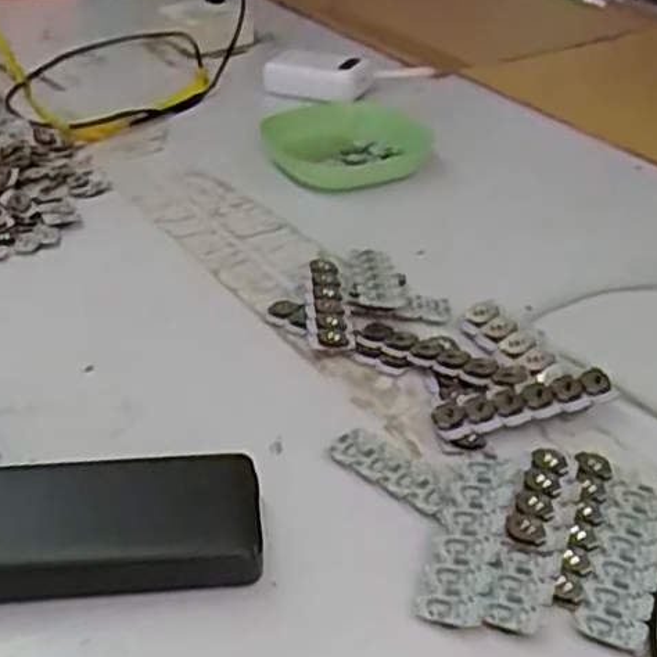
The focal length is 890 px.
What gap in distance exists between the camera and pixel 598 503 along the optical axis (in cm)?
46.5

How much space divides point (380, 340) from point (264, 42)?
750 mm

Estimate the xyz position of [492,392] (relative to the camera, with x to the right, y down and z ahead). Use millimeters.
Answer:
(97, 38, 529)

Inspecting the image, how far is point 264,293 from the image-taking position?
63.7cm

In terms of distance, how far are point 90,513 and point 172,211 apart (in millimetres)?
379

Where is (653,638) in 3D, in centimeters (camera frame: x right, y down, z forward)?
(14.5, 13.8, 39.9)

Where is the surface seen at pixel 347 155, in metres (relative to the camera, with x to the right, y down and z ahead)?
(0.017, -0.161, 0.844)

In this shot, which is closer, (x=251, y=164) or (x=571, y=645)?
(x=571, y=645)

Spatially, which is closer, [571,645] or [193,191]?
[571,645]

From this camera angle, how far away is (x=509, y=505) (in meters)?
0.449

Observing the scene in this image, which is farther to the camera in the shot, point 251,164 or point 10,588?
point 251,164

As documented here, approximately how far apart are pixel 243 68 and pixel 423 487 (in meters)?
0.737

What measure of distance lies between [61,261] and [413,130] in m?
0.353

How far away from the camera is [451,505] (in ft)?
1.491

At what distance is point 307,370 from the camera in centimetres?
56.6

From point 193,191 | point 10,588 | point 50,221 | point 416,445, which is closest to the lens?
point 10,588

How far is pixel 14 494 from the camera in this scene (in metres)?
0.427

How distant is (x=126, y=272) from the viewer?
64.2 centimetres

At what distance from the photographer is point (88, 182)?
30.40 inches

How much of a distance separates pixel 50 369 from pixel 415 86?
630mm

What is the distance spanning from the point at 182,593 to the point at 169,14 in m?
0.933

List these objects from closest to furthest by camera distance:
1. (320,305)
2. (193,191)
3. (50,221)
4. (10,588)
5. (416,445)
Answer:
(10,588) < (416,445) < (320,305) < (50,221) < (193,191)

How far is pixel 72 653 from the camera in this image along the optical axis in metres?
0.383
